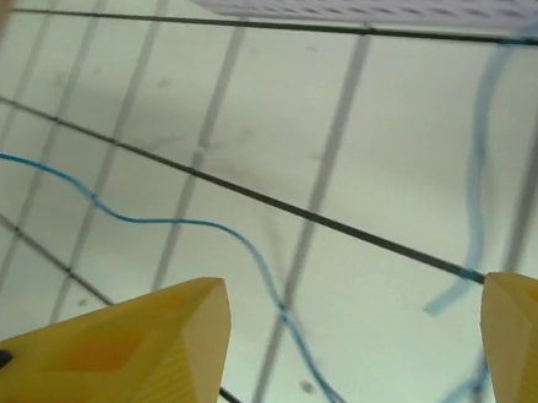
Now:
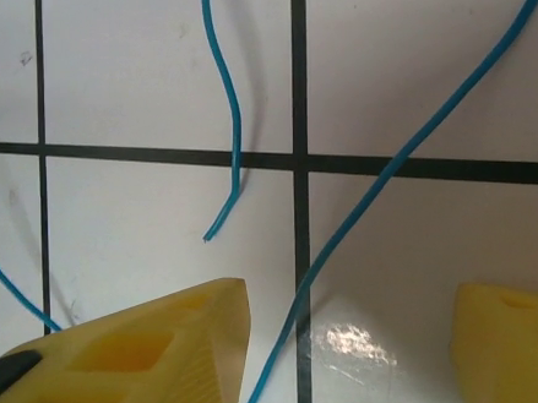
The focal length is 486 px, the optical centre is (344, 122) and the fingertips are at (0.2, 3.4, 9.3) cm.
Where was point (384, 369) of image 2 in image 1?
out of view
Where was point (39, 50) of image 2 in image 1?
[328, 156]
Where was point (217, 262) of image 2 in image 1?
[438, 334]
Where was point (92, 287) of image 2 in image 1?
[326, 317]
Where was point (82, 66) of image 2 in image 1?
[360, 181]
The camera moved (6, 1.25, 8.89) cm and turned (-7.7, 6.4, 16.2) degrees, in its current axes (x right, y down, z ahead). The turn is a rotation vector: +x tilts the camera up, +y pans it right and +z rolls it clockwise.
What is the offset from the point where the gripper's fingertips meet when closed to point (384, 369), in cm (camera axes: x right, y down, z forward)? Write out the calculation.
Same point in image 1: out of view, so can't triangulate
Depth by eye: about 9.8 cm
Right of the camera = (x - centre x) * depth / focal length = (384 - 344) * 9.8 / 486 = 0.8 cm
Down from the camera = (y - centre y) * depth / focal length = (369 - 122) * 9.8 / 486 = 5.0 cm
From the fingertips = (right, down, depth) - fingertips = (0.8, 5.0, 9.8) - (0.2, 3.4, 9.3) = (0.6, 1.6, 0.5) cm
Between the fingers? maybe
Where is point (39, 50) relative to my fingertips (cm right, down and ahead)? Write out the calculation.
Same point in image 1: (328, 156)
Lens distortion: small
Without the rotation = (328, 156) rotated by (7.7, -6.4, -16.2) degrees = (275, 102)
Parallax in x = 275 - 39 = 236 px
Pixels from centre = 275 - 344 = -69 px
Depth = (focal length * move right - pixels from centre * move ahead) / parallax = (486 * 6 - (-69) * 8.89) / 236 = (2916 - (-613.41)) / 236 = 3529.41 / 236 = 15.0 cm
Right of the camera = (x - centre x) * depth / focal length = (39 - 344) * 15.0 / 486 = -9.4 cm
Down from the camera = (y - centre y) * depth / focal length = (50 - 122) * 15.0 / 486 = -2.2 cm
From the fingertips = (right, down, depth) - fingertips = (-9.4, -2.2, 15.0) - (0.2, 3.4, 9.3) = (-9.6, -5.6, 5.7) cm
Between the fingers? no
